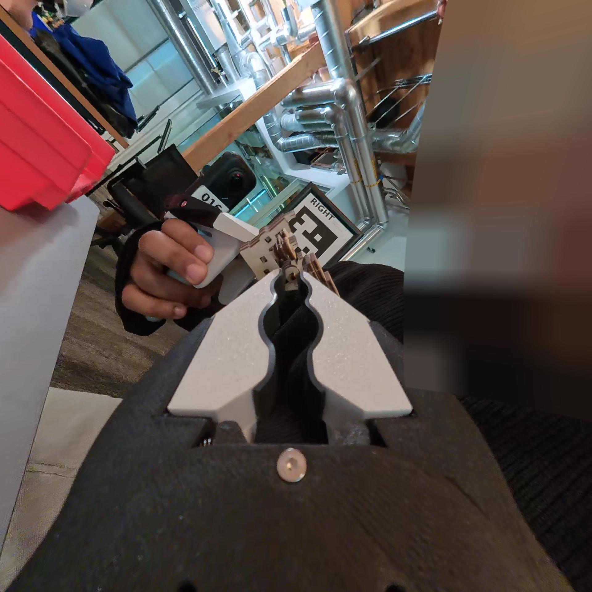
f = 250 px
Compute the depth of point (x=153, y=165) in camera coordinates. (in centimeters) Leave out the unit.
=> 209.2
Along the viewing direction, how far away is point (x=176, y=310)? (in centimeters) Leave out the unit.
=> 21.7
What is the depth value of point (x=36, y=215)? (in centimeters) Leave out the unit.
=> 28.1
Distance from camera: which is greater, point (x=234, y=313) or point (x=76, y=165)?
=> point (x=76, y=165)
am i right that point (x=210, y=172) is further from camera than point (x=139, y=204)
=> No.
Taking depth into account, what's the distance between point (x=36, y=215) and point (x=210, y=172)? (in centimeters) Leave out the unit.
=> 20.9
